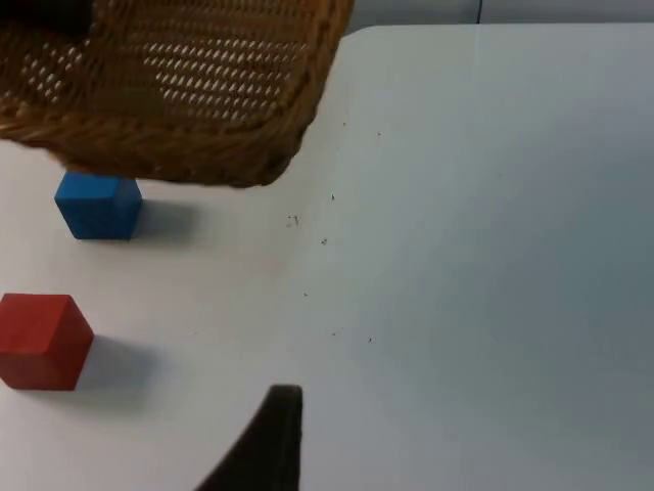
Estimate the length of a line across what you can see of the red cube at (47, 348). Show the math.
Actual span: about 6.8 cm
Edges: (47, 295), (47, 390)
Span in the image = 390 - 295 = 95 px
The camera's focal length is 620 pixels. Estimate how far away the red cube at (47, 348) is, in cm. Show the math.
Depth = focal length * actual span / span in the image = 620 * 6.8 / 95 = 44.4 cm
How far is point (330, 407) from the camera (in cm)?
42.4
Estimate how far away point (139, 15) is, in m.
0.413
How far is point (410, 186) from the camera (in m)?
0.565
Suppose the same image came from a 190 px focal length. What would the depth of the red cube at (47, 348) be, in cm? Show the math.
Depth = focal length * actual span / span in the image = 190 * 6.8 / 95 = 13.6 cm
